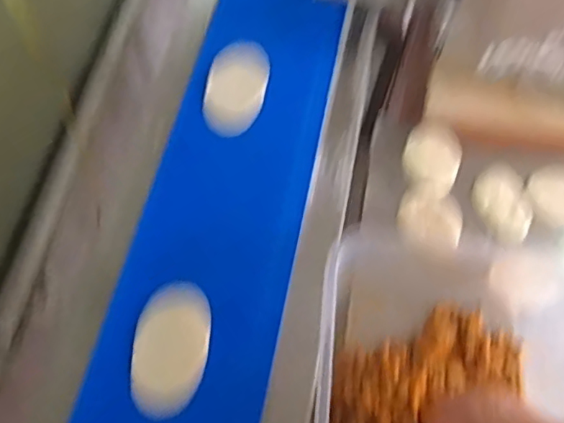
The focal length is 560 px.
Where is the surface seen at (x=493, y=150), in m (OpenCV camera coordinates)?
(0.311, -0.090, 0.812)

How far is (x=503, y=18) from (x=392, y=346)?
0.57m

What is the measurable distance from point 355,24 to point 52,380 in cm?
91.0

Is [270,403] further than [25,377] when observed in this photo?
No

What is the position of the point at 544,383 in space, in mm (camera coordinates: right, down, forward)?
(318, 209, 672)

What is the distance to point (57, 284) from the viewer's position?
1.19m

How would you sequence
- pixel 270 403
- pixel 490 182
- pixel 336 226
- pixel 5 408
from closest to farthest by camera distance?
pixel 270 403 → pixel 336 226 → pixel 490 182 → pixel 5 408

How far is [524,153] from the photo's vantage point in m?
0.81

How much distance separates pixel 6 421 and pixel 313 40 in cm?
90.5

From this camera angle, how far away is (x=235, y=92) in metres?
0.79

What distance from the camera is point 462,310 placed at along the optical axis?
0.71 meters

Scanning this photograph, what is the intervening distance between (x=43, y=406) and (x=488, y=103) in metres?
1.01

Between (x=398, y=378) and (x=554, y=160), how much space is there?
0.41 metres

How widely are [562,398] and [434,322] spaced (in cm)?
17.3

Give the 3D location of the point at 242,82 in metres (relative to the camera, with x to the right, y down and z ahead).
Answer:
(-0.057, -0.185, 0.797)

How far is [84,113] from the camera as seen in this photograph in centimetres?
132.7

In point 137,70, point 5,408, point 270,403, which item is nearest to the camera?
point 270,403

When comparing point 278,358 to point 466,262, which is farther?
point 466,262

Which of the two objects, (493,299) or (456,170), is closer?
(493,299)

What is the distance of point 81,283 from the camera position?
121.3cm

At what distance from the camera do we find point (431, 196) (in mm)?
783

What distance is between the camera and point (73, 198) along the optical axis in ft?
4.01

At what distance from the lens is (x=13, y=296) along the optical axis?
113.9 centimetres
